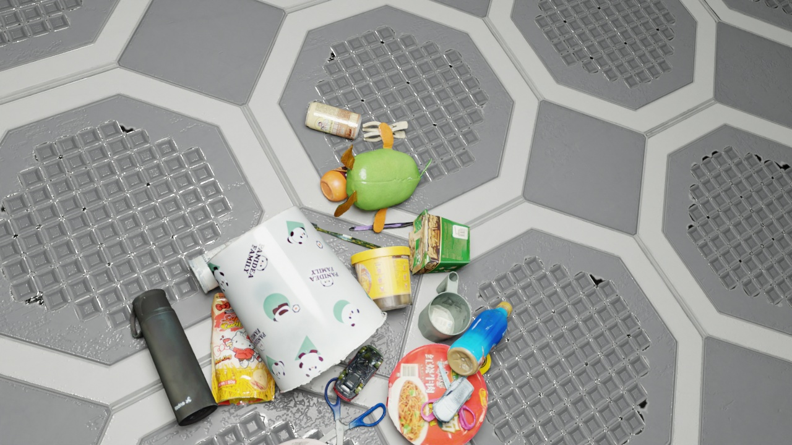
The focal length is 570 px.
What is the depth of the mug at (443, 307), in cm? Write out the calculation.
Opposite edges: (458, 277), (421, 334)
Actual size across the line of sight ≈ 13.4 cm
Size in pixels = √((458 - 421)² + (334 - 277)²) = 68 px
Depth = focal length · actual size / size in pixels = 570 · 13.4 / 68 = 112.3 cm
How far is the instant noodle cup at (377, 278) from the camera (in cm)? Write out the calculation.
Opposite edges: (384, 247), (384, 311)
Actual size across the line of sight ≈ 12.6 cm
Size in pixels = 311 - 247 = 64 px
Depth = focal length · actual size / size in pixels = 570 · 12.6 / 64 = 112.2 cm
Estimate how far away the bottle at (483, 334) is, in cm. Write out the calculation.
Opposite edges: (507, 302), (454, 372)
Actual size across the line of sight ≈ 17.1 cm
Size in pixels = √((507 - 454)² + (372 - 302)²) = 88 px
Depth = focal length · actual size / size in pixels = 570 · 17.1 / 88 = 110.8 cm
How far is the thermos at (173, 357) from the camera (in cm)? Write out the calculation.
Opposite edges: (138, 295), (203, 418)
Actual size across the line of sight ≈ 24.6 cm
Size in pixels = √((203 - 138)² + (418 - 295)²) = 139 px
Depth = focal length · actual size / size in pixels = 570 · 24.6 / 139 = 100.9 cm
